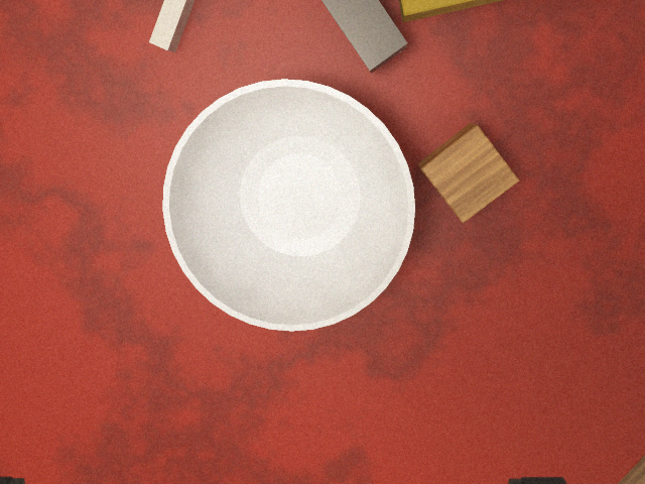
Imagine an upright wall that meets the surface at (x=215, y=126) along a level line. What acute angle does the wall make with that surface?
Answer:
18 degrees.
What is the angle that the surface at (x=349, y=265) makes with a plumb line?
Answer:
39 degrees.
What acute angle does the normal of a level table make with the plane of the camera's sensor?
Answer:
78 degrees.
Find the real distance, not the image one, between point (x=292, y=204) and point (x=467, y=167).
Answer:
94 mm.
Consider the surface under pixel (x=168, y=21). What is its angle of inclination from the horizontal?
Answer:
0 degrees.
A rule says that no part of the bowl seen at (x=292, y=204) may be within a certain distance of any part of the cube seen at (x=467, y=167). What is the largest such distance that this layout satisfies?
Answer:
8 mm.
